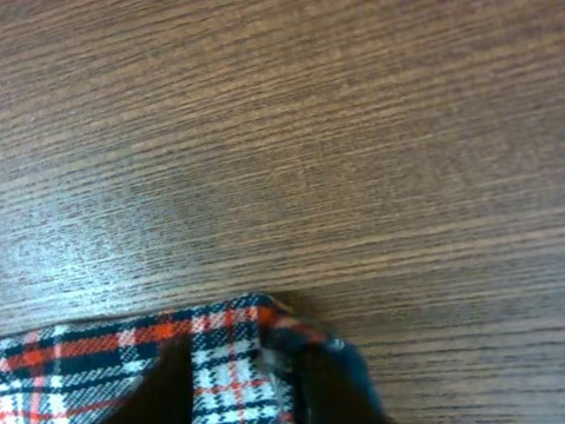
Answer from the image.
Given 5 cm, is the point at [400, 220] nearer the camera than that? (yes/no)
no

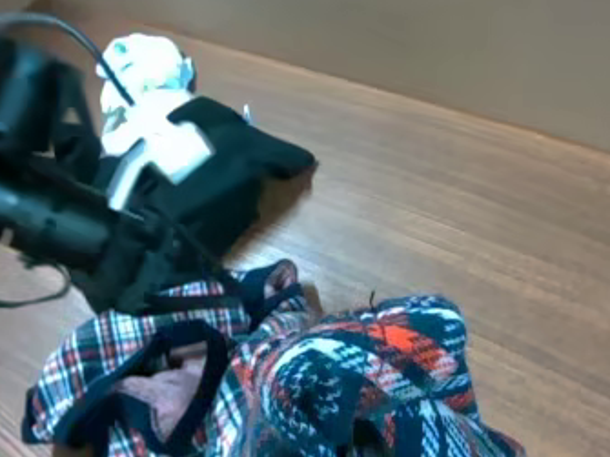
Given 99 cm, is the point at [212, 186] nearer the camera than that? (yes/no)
yes

